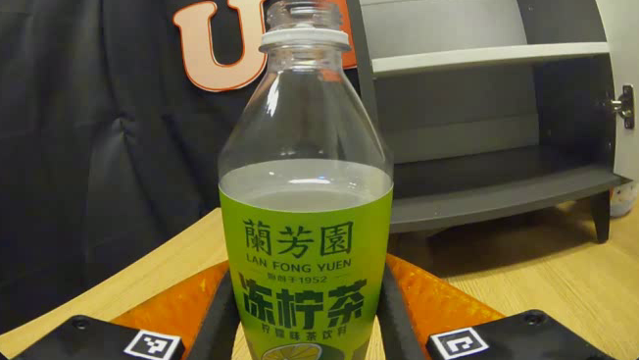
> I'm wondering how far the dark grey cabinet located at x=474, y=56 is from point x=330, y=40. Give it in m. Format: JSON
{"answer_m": 0.263}
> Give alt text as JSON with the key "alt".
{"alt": "A Lan Fong Yuen drink bottle between gripper fingers, with an open cabinet behind it"}
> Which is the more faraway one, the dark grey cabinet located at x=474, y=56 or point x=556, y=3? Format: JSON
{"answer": "point x=556, y=3"}
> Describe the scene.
A clear plastic bottle with a printed label stands upright between the orange and black fingers of a gripper. Behind it are a dark cloth with an orange letter shape and an open grey cabinet with a shelf. The floor is light wood.
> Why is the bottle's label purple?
The bottle's label is actually green, not purple.
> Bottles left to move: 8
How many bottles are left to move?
There are 8 bottles left to move.
